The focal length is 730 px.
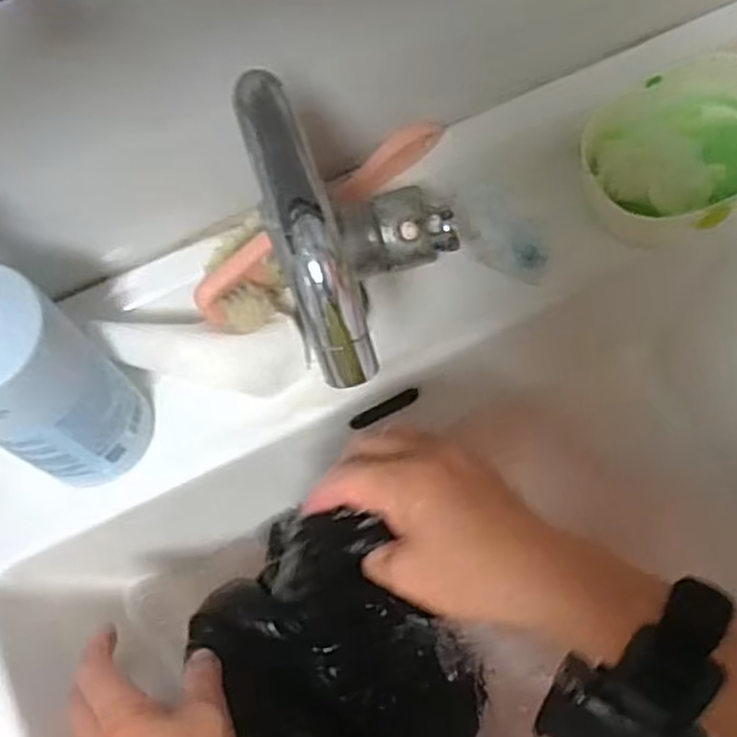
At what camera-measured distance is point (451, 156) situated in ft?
1.62

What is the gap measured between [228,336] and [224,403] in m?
0.04

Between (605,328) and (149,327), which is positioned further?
(605,328)

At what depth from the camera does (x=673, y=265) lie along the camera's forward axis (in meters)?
0.52

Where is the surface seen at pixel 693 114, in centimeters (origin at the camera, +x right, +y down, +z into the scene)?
(22.9, -17.5, 52.3)

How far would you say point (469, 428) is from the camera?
581 millimetres

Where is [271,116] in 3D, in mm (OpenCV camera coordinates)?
(-35, -96, 317)

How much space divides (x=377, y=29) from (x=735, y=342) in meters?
0.30

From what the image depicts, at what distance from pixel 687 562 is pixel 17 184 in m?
0.49

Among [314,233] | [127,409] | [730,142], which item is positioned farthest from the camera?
[730,142]

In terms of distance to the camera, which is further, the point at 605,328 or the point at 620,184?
the point at 605,328

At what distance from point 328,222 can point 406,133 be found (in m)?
0.21

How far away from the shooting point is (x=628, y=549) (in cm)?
54.1

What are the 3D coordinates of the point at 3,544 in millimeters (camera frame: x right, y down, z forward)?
(-222, 111, 473)

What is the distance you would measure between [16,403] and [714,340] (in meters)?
0.44

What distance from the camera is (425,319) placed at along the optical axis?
494 mm

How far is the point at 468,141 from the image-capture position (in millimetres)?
494

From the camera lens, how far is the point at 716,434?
51.1 cm

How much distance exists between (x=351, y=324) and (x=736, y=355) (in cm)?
33.0

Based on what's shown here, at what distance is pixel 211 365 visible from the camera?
47.3 centimetres

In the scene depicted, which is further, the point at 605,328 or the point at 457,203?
the point at 605,328

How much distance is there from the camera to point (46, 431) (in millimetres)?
405

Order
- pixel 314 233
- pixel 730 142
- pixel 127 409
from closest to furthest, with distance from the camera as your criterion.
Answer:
pixel 314 233 → pixel 127 409 → pixel 730 142
